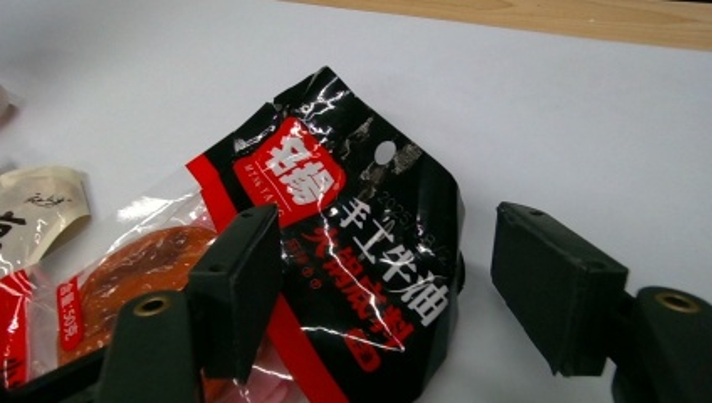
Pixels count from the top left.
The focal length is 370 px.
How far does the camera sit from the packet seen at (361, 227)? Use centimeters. Close to 10.6 cm.
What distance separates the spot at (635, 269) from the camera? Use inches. 4.2 in from the camera.
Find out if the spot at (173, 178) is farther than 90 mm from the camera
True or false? true
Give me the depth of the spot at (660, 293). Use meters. 0.063 m or so.
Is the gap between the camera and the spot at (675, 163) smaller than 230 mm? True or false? true
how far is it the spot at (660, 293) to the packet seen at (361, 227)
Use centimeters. approx 6.7 cm
